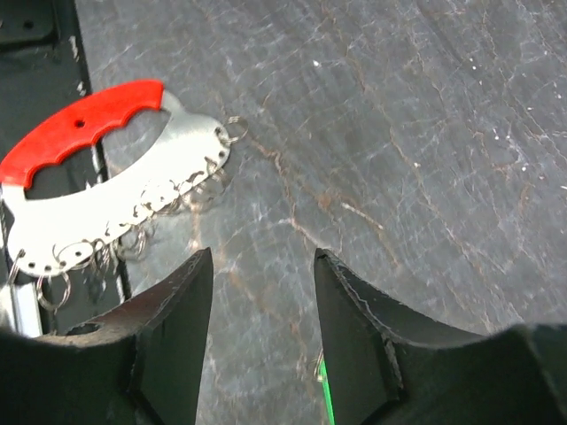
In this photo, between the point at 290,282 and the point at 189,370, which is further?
the point at 290,282

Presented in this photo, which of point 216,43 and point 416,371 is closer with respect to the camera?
point 416,371

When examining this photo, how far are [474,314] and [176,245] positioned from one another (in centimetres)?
20.7

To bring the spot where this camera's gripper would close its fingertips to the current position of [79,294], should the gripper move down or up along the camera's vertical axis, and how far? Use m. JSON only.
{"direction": "down", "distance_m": 0.032}

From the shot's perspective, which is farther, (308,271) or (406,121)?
(406,121)

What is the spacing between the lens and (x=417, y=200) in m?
0.28

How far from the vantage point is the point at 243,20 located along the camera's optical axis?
28.4 centimetres

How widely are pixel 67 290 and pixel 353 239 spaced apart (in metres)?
0.18

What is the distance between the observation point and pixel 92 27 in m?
0.26

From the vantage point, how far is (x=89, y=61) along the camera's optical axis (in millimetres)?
255

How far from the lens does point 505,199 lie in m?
0.29

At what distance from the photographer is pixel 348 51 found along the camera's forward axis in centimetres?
29.5

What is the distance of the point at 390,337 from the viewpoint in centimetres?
6.8

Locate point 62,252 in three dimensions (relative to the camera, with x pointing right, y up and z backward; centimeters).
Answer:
(-13.3, -2.4, -22.3)

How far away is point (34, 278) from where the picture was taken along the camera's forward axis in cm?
21.8

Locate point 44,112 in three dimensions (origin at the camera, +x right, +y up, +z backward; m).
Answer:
(-0.154, 0.065, -0.239)

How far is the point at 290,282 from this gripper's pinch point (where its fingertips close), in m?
0.10

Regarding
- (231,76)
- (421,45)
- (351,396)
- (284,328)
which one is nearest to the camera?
(351,396)

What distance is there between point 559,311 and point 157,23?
35.5 centimetres

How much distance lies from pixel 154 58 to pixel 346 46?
144 mm

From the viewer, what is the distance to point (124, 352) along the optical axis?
5.6 cm

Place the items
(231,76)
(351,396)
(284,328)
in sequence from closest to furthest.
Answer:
(351,396), (284,328), (231,76)

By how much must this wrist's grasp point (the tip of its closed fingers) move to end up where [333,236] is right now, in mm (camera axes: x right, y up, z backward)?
(42, 1, -112)

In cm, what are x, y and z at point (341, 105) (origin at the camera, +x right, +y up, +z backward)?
(4.2, 7.8, -28.3)

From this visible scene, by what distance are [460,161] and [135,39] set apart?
252 mm

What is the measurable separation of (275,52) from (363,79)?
0.07m

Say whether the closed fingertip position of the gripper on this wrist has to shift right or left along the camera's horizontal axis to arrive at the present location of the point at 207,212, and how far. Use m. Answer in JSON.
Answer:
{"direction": "left", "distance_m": 0.042}
